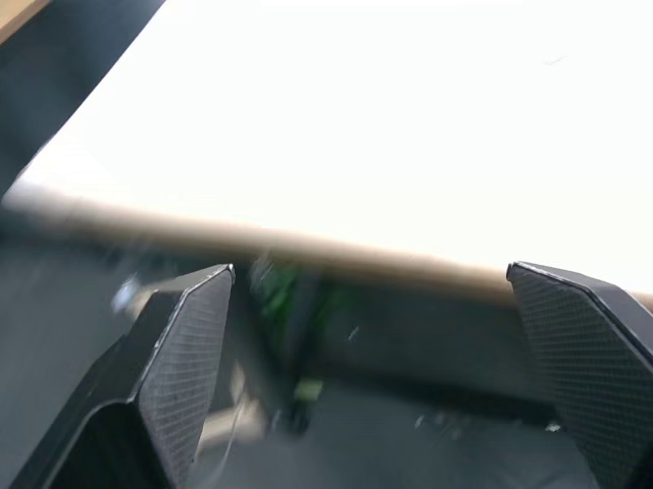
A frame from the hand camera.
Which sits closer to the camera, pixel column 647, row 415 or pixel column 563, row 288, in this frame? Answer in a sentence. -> Of pixel column 647, row 415 and pixel column 563, row 288, nearest the camera position is pixel column 647, row 415.
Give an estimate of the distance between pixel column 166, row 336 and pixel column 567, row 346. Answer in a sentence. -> The direct distance between pixel column 166, row 336 and pixel column 567, row 346 works out to 7.6 cm.
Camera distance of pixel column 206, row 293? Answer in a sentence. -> From where the picture was taken, pixel column 206, row 293 is about 8.5 cm away.
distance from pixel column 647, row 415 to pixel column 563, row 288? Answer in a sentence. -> A straight line from pixel column 647, row 415 to pixel column 563, row 288 would be 2.7 cm long.
